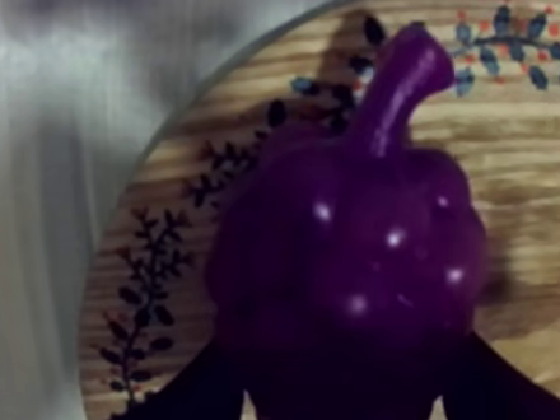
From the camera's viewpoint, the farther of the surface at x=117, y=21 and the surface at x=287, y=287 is the surface at x=117, y=21.
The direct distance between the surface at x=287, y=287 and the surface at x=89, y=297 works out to 8.0 cm.
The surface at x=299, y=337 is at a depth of 10.5 cm.
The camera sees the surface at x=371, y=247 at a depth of 10.0 cm.
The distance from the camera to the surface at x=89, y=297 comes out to 15.1 cm.
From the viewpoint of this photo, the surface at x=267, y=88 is 13.0 cm away.
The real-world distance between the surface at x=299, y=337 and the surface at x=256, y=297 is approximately 1.3 cm.
